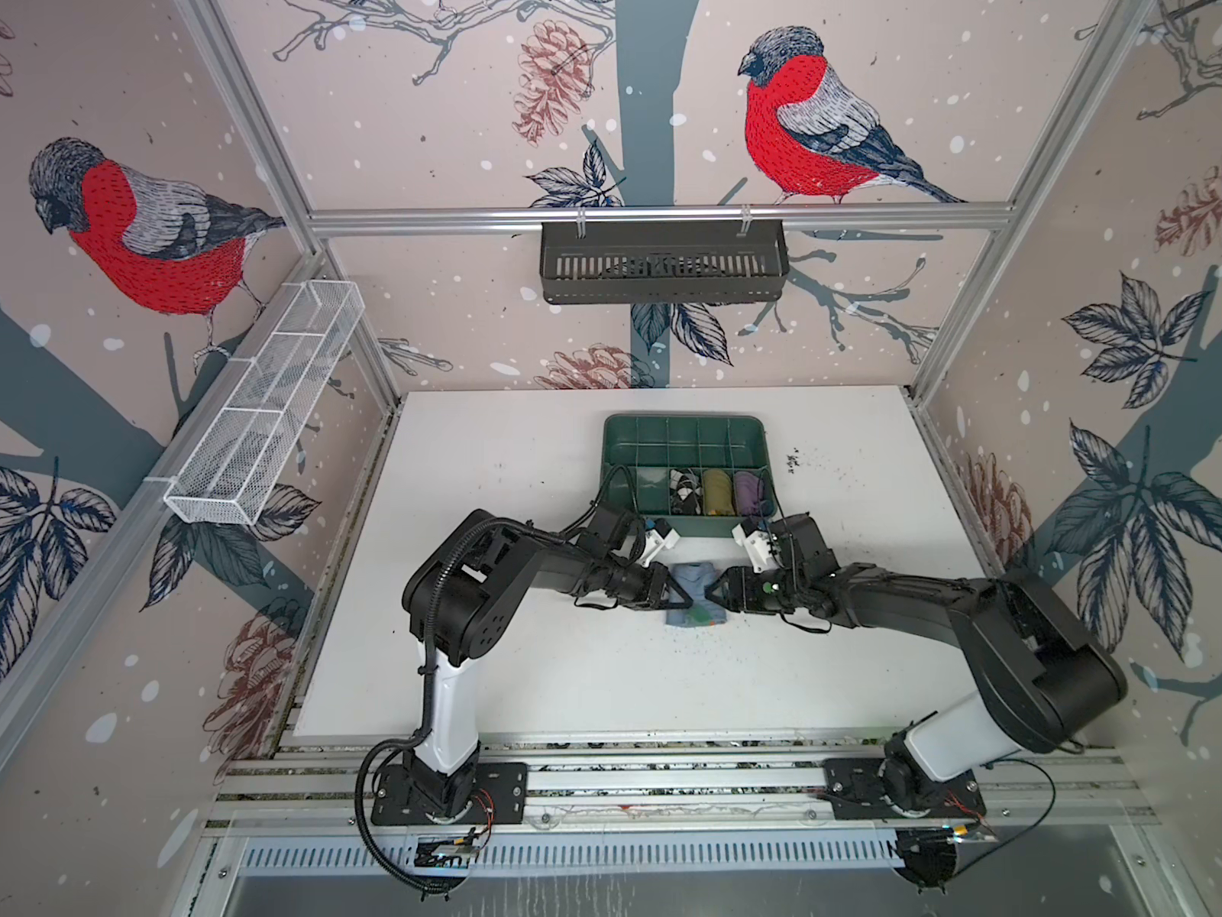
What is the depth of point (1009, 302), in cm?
101.2
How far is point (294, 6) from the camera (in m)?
0.736
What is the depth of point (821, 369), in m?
1.222
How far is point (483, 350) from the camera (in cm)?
119.1
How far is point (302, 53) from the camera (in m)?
0.779
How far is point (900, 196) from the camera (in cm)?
94.1
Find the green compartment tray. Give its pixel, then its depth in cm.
(735, 443), 112.9 cm
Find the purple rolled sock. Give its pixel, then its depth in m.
(748, 487), 0.987 m
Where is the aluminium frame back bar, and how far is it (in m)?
(967, 218), 0.936 m
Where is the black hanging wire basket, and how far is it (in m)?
(612, 261), 1.075 m
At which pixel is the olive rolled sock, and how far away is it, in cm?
(718, 493), 98.6 cm
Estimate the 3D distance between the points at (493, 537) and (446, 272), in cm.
65.0
